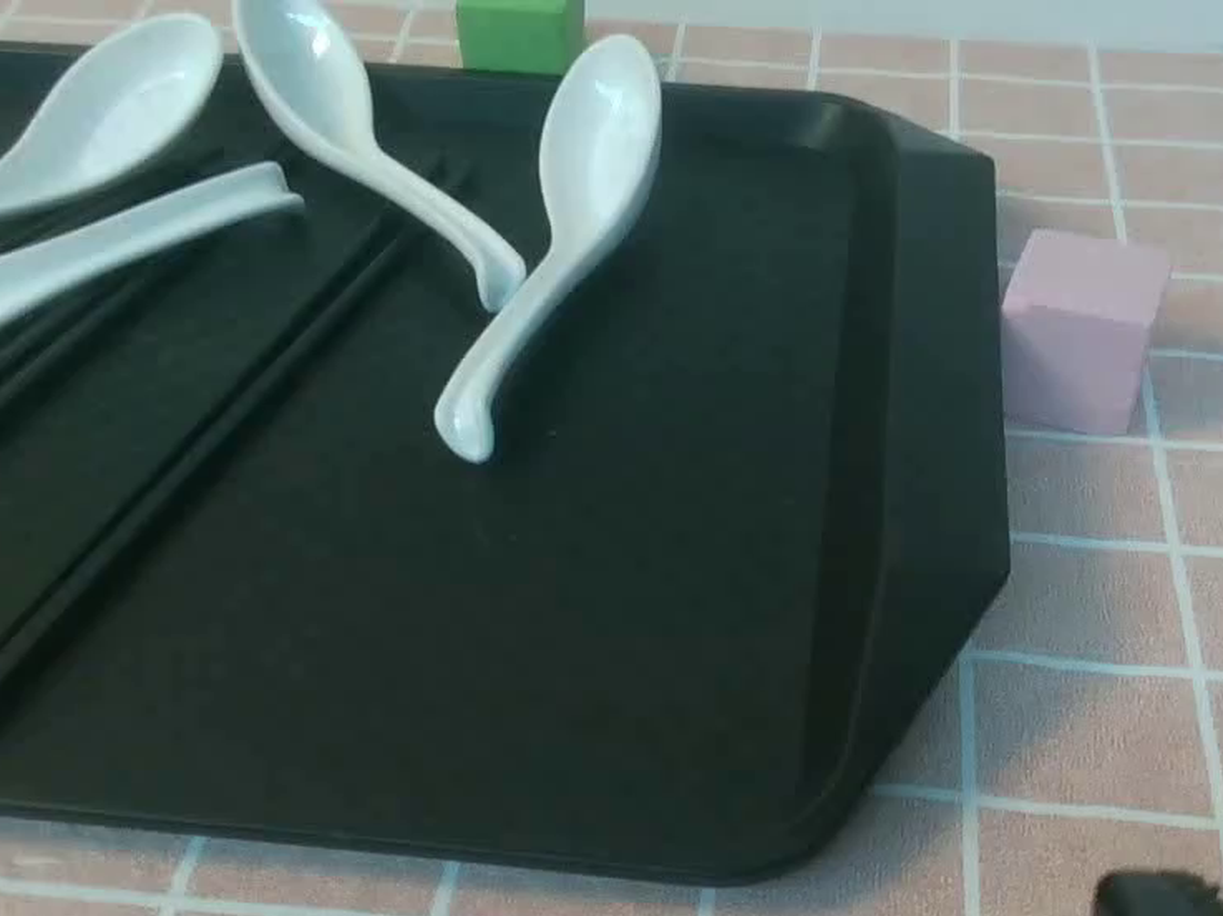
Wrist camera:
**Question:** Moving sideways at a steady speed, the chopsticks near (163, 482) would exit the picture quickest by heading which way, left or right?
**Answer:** left

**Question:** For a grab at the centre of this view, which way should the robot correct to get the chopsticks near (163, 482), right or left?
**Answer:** left

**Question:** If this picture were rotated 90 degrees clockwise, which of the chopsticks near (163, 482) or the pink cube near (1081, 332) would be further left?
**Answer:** the chopsticks

